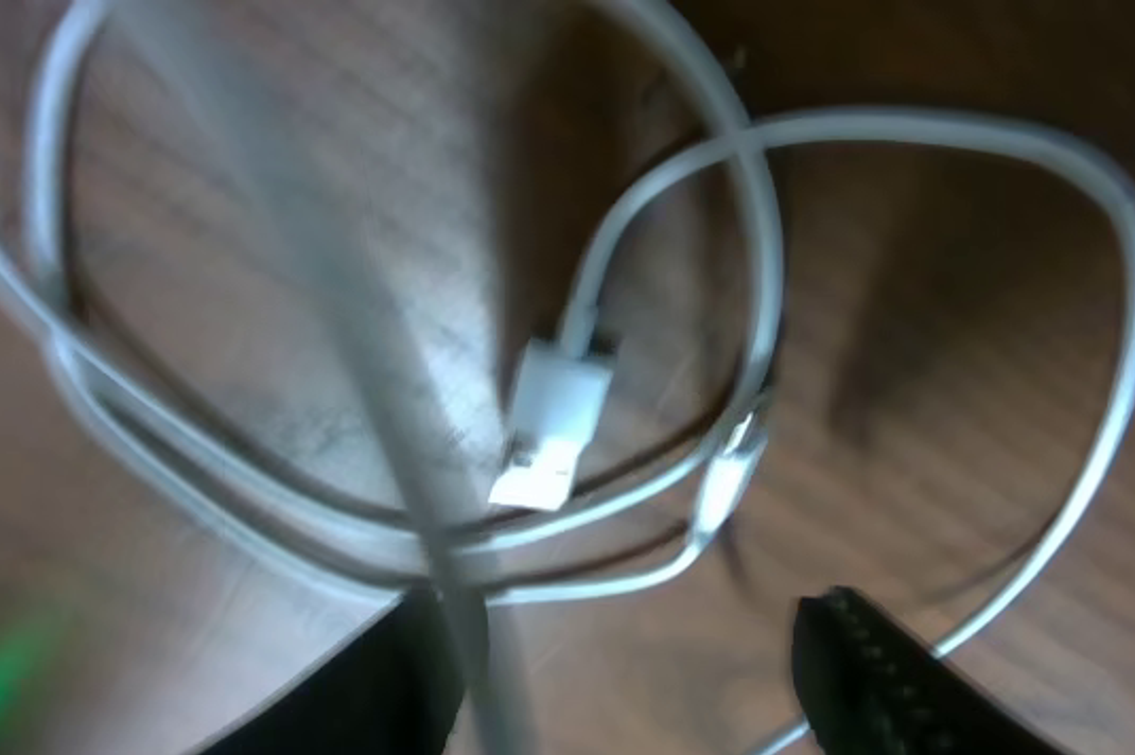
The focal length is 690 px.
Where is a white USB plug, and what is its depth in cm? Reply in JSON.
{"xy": [559, 393], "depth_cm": 10.7}
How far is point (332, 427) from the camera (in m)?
0.110
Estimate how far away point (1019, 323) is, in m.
0.103
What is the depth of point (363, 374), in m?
0.105
